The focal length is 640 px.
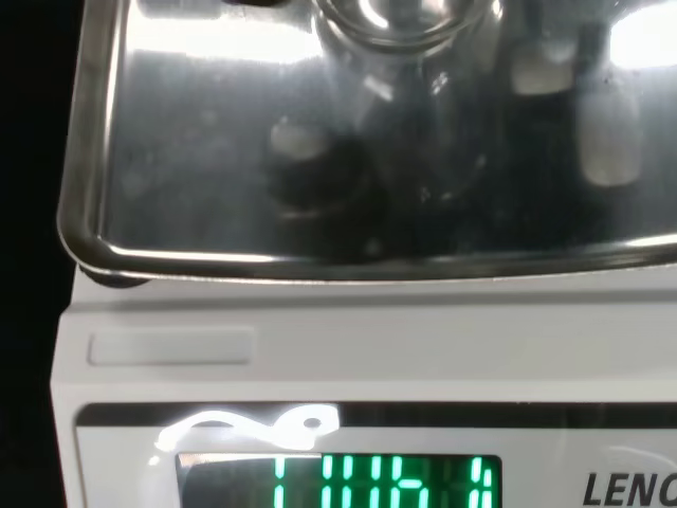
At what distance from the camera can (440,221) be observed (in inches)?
5.55

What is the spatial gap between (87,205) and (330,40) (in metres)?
0.069

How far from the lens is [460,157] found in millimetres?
145

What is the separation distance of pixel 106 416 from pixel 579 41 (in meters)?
0.143

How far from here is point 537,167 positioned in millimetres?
143

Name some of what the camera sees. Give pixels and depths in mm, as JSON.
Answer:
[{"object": "balance", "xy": [318, 338], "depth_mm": 154}]

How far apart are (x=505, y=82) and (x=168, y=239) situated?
8.5 centimetres

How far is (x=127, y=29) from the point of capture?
16.1 cm

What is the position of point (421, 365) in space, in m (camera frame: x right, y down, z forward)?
(0.018, 0.026, 0.149)

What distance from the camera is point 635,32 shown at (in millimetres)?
150

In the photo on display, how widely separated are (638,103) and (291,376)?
100 mm

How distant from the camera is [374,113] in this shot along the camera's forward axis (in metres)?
0.149

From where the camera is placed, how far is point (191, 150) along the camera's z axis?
0.151m

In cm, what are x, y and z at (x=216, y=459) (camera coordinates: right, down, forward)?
(-3.0, 4.9, 15.6)

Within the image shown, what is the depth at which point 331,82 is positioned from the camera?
15.3cm

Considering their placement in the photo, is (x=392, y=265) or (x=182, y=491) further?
(x=182, y=491)
